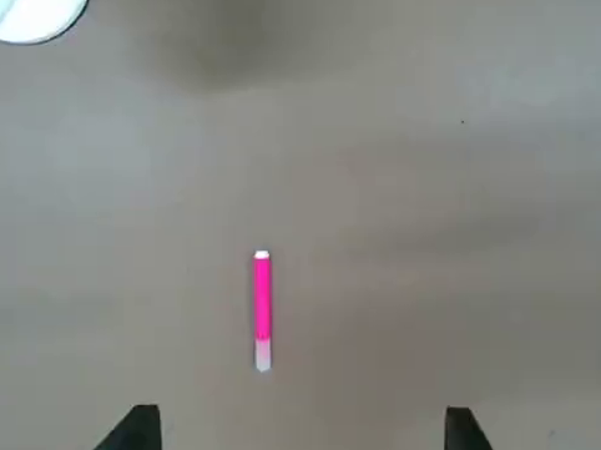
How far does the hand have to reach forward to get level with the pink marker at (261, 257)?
0.353 m
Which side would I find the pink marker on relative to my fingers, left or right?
left
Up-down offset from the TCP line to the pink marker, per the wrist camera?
0.006 m up
